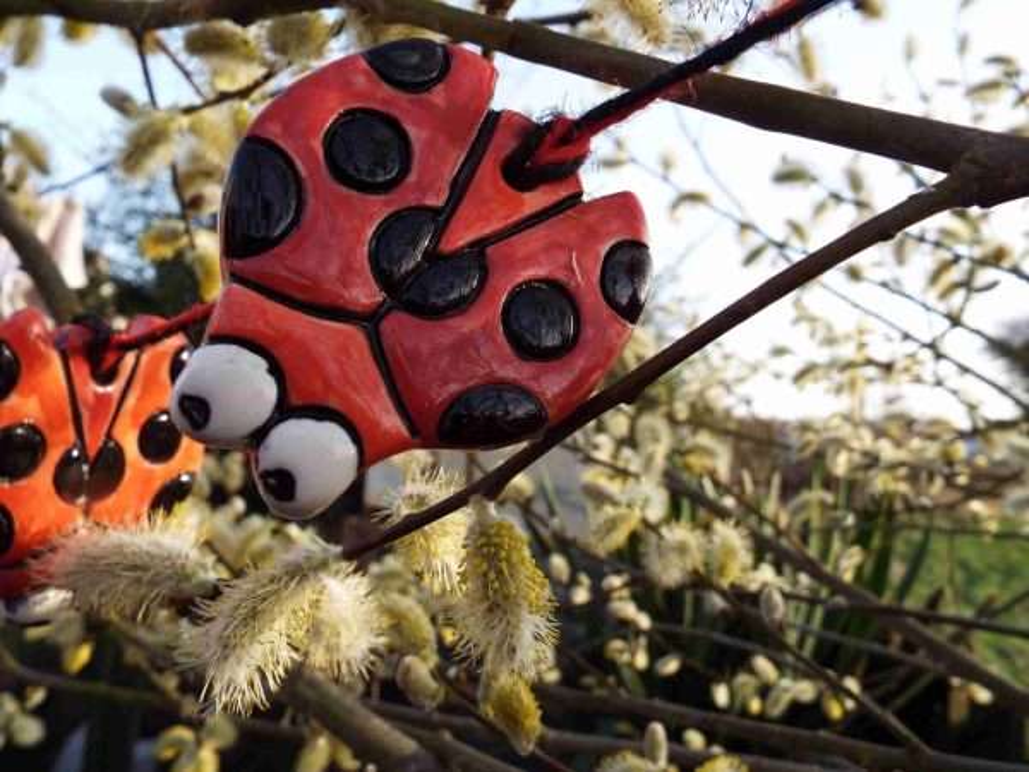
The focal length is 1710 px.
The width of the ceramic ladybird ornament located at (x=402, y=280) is 6.4 cm.
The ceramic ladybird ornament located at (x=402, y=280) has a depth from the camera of 26.1 cm.
